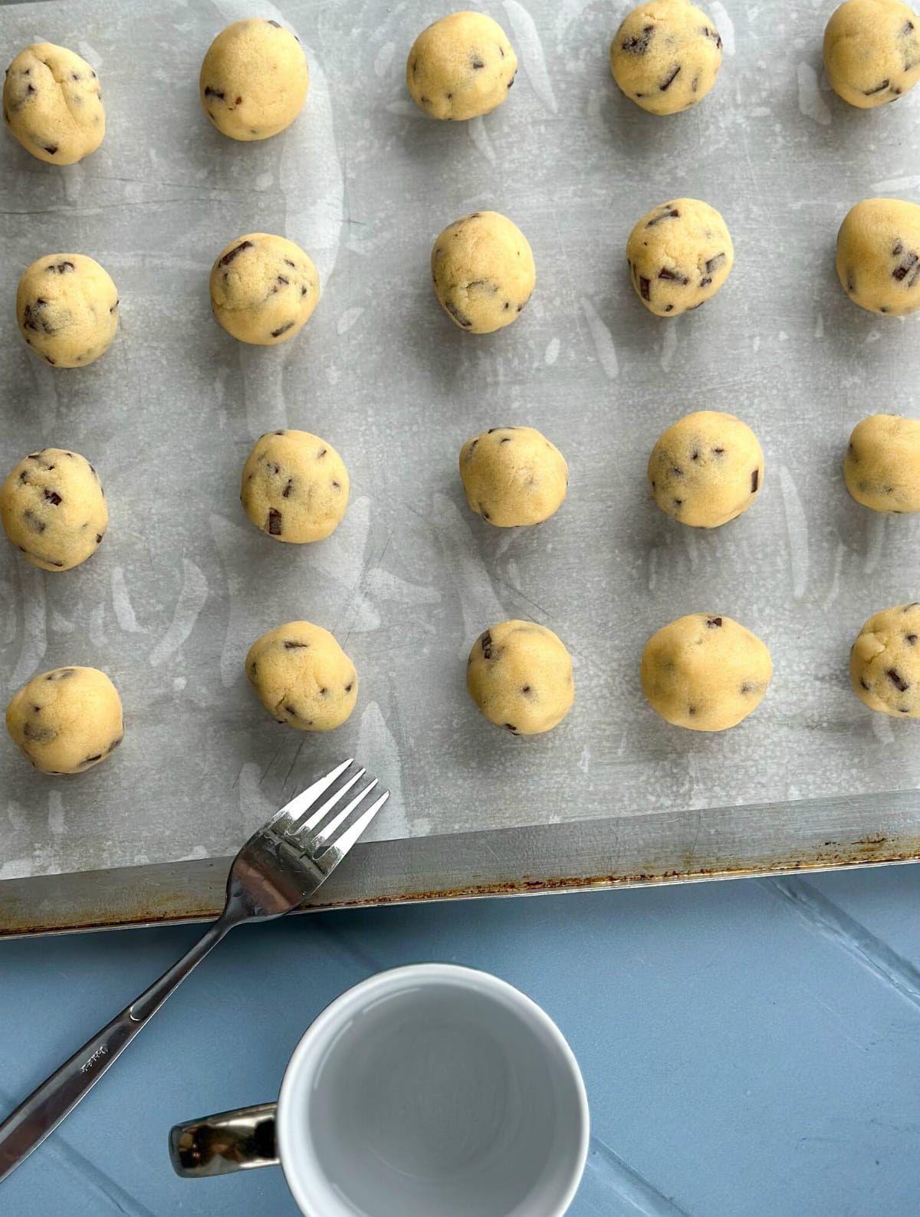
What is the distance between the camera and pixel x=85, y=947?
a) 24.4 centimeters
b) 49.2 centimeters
b
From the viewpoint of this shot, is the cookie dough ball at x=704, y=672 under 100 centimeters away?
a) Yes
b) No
a
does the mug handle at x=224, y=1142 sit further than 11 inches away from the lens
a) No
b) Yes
b
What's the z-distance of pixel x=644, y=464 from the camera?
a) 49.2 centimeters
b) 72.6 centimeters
a
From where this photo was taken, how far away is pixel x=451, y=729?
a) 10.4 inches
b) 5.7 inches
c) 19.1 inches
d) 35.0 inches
c
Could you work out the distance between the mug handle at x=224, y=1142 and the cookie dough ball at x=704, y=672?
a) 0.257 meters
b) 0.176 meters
b
